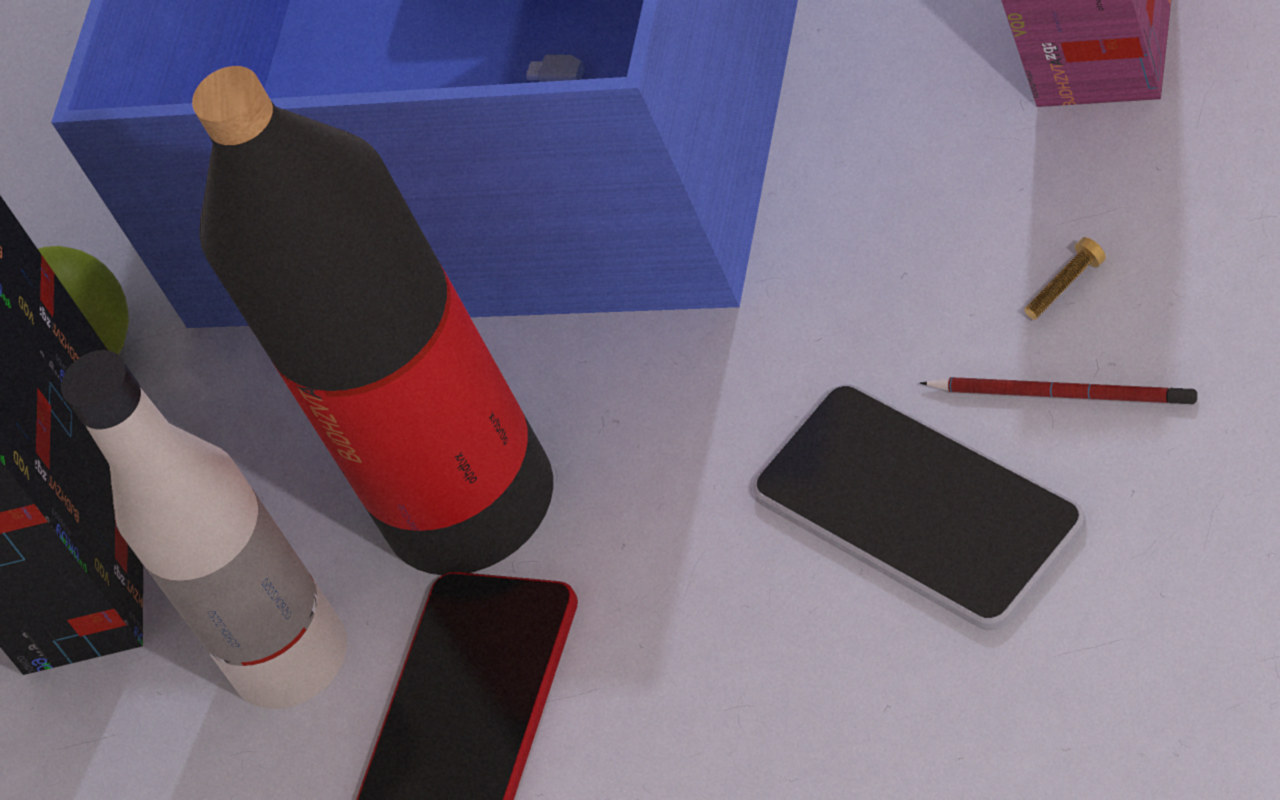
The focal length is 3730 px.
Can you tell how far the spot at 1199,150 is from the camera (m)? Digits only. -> 1.80
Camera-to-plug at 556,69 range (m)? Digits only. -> 1.93
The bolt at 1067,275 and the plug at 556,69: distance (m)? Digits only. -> 0.32
